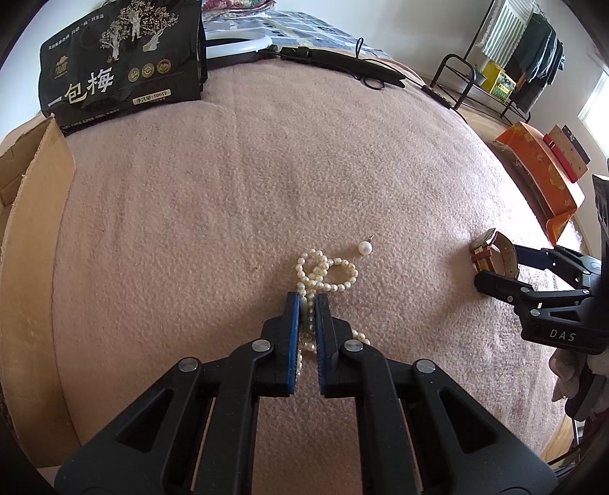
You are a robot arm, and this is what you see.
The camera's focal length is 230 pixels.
Let me know the depth of pixel (x=416, y=186). Give it in mm. Roughly is fine.
=> 190 mm
Which is nearest the camera out of pixel (x=202, y=166) and pixel (x=307, y=431)?
=> pixel (x=307, y=431)
How far into the scene is pixel (x=181, y=374), counting from the camera? Give it in mm. Roughly is fine.
=> 60 mm
Compute the depth of pixel (x=306, y=181) in camera coordinates. Give it in mm. Roughly is fine.
=> 166 mm
